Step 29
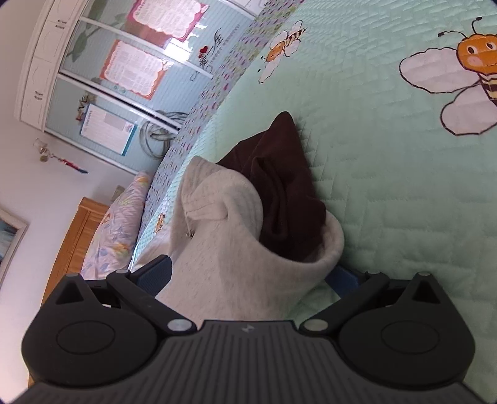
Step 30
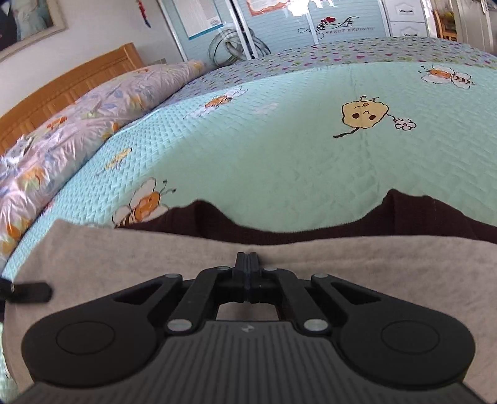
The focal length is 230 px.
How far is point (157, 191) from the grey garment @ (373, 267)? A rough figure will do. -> Straight line: 29 cm.
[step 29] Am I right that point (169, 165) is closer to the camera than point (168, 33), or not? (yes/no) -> Yes.
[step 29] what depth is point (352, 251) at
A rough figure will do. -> About 12 cm from the camera.
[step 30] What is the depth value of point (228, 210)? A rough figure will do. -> It's 22 cm away.
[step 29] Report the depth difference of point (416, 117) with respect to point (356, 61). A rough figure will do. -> Roughly -7 cm.
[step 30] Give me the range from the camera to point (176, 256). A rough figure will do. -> The depth is 15 cm.
